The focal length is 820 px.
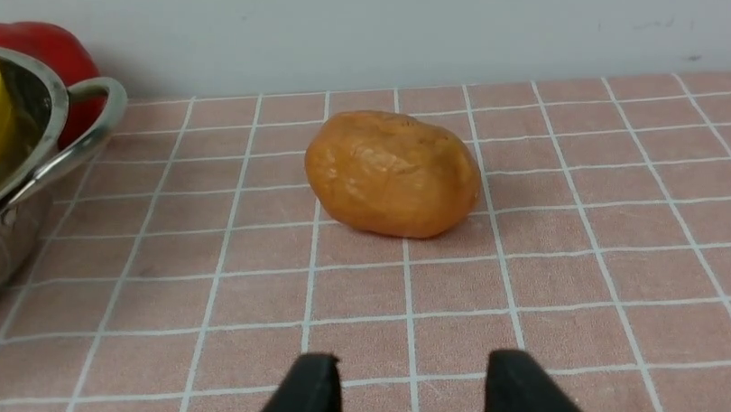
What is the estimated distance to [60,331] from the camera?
392 mm

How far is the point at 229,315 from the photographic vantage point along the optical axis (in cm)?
39.0

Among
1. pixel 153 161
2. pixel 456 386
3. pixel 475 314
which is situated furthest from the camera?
pixel 153 161

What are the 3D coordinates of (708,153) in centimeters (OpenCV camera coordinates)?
(19.9, -3.1, 47.1)

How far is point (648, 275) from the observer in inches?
15.12

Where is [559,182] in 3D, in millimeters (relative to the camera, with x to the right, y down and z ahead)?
(110, -14, 460)

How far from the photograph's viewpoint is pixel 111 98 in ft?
1.47

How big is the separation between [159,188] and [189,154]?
0.04m

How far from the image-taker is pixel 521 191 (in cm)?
45.4

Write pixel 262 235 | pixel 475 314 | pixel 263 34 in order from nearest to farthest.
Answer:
pixel 475 314 < pixel 262 235 < pixel 263 34

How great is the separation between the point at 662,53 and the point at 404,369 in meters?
0.34

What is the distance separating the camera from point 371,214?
40.9 centimetres

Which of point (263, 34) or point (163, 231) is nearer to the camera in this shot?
point (163, 231)

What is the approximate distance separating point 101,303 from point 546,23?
340 millimetres

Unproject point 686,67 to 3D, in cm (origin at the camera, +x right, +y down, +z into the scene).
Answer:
(22.5, -9.7, 57.0)

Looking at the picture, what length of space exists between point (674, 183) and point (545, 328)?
0.14 m

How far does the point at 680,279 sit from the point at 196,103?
0.35 metres

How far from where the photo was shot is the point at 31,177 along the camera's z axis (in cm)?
37.7

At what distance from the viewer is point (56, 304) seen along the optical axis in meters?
0.41

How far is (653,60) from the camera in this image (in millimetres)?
568

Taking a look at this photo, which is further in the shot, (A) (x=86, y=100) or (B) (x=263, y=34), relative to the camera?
(B) (x=263, y=34)

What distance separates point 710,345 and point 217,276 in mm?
232

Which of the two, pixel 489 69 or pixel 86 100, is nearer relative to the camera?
pixel 86 100
